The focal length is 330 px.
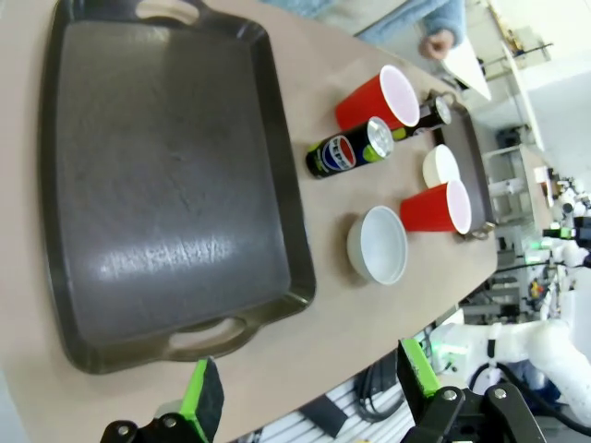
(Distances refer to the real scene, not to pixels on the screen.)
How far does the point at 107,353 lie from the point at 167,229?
0.138m

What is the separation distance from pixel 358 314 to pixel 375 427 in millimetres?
429

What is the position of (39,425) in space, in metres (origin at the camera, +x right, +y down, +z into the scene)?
(-0.225, 0.178, 0.202)

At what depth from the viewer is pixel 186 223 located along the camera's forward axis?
0.341 metres

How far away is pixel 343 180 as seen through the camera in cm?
51.0

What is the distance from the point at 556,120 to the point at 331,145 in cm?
517.4

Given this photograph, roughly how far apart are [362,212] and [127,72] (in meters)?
0.393

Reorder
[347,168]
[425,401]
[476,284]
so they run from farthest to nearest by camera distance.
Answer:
[476,284]
[347,168]
[425,401]

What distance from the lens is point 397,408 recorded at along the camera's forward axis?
74.3 centimetres

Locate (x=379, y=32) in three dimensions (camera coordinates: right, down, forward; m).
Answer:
(0.202, -0.435, 0.637)

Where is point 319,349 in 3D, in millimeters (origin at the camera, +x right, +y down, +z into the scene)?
(43, 163, 432)

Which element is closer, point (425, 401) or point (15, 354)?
point (425, 401)

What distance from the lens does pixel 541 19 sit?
11.015 feet

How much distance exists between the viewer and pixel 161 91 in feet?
1.106

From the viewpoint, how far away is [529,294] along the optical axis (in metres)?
2.018

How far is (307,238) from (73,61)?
0.341 m

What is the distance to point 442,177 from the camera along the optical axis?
2.162 ft

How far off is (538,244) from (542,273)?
0.253 metres

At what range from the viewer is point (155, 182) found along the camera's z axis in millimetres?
324

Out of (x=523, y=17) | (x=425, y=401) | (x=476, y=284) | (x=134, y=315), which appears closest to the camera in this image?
(x=425, y=401)

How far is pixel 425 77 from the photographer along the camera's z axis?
813mm

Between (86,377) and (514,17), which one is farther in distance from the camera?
(514,17)

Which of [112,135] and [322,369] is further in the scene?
[322,369]
